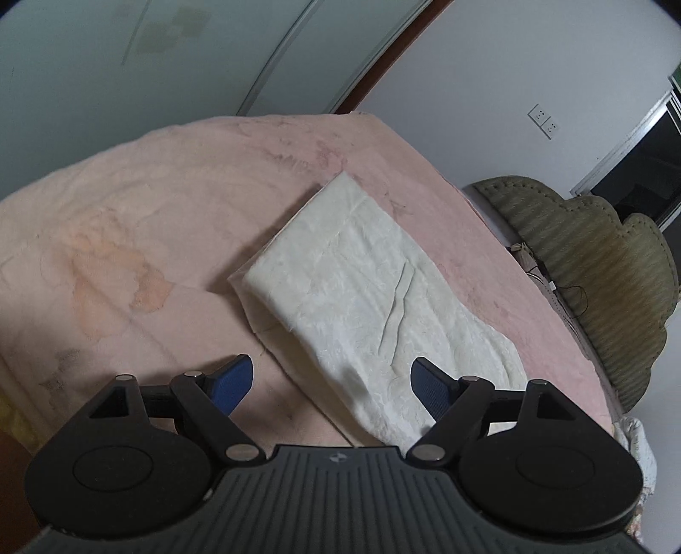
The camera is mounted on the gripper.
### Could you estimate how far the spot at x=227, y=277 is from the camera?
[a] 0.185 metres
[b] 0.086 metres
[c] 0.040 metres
a

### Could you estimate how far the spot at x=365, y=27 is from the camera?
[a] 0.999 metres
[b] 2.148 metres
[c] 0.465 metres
a

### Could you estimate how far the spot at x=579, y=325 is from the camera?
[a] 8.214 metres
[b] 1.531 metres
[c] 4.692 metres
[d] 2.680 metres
b

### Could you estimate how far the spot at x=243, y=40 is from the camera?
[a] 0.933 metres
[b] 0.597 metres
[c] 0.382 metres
b

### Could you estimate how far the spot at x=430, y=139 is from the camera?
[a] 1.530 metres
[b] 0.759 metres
a

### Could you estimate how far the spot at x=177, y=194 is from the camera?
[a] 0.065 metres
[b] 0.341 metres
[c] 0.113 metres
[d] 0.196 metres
d

